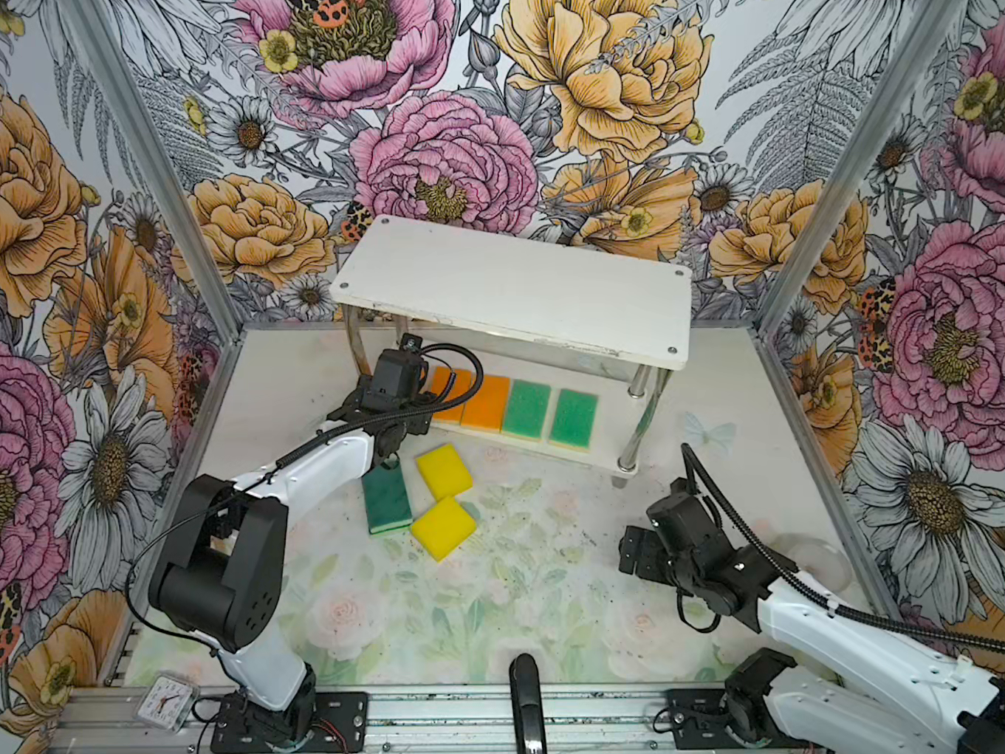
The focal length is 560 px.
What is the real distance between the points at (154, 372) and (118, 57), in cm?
49.7
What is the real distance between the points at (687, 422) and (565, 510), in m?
0.322
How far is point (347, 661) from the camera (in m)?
0.804
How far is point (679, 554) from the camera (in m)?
0.678
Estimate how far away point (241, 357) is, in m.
1.198
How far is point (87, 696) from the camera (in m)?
0.796
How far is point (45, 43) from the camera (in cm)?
74.9
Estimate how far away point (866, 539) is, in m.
0.970
